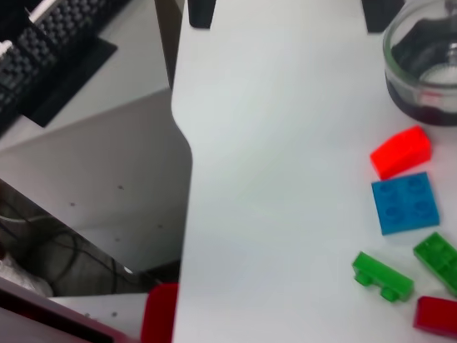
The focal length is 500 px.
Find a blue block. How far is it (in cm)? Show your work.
Location: (405, 201)
Edge pixels: (377, 209), (434, 198)
Span in pixels = √((434 - 377)² + (209 - 198)²) = 58 px
Physical span ≈ 3.1 cm
Depth = focal length × physical span / span in pixels = 500 × 3.1 / 58 = 26.7 cm
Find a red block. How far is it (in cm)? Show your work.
Location: (409, 147)
Edge pixels: (373, 164), (428, 140)
Span in pixels = √((428 - 373)² + (164 - 140)²) = 60 px
Physical span ≈ 3.3 cm
Depth = focal length × physical span / span in pixels = 500 × 3.3 / 60 = 27.5 cm
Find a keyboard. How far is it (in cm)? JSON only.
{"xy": [44, 45], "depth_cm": 75.6}
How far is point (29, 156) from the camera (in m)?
0.782
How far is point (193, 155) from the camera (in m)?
0.364
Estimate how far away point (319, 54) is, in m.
0.370
